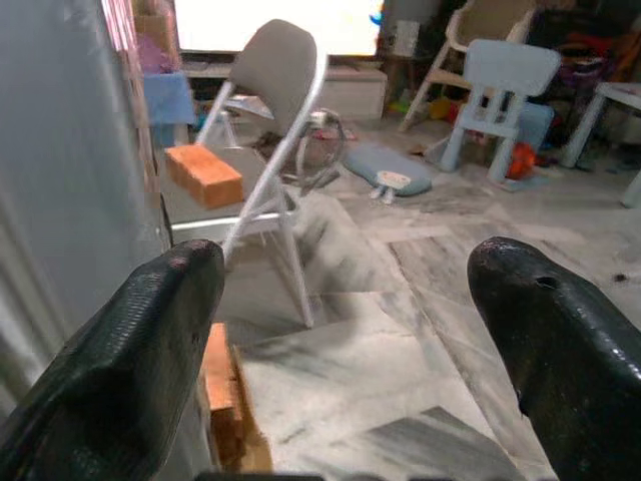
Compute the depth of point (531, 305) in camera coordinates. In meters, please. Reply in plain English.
The camera is 0.076 meters from point (531, 305).
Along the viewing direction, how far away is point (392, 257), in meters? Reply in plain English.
Approximately 1.440 meters.
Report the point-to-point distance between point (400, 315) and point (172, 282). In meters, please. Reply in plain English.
Close to 1.188 meters.
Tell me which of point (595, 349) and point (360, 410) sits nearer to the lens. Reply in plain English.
Point (595, 349), it seems.
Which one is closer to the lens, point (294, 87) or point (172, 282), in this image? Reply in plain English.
Should be point (172, 282).
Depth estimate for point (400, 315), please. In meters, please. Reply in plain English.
Depth: 1.212 meters.
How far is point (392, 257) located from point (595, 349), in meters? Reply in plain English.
They're about 1.393 meters apart.
